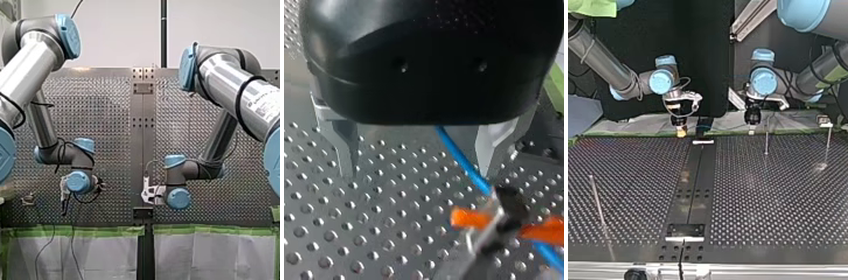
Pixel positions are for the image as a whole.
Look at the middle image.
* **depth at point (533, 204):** 32.1 centimeters.
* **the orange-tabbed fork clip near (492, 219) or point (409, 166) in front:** The orange-tabbed fork clip near (492, 219).
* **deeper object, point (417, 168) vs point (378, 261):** Point (417, 168).
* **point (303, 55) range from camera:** 40.1 centimeters.
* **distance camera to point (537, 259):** 27.4 centimeters.
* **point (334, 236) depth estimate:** 23.6 centimeters.
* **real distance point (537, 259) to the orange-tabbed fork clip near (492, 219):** 23.5 centimeters.
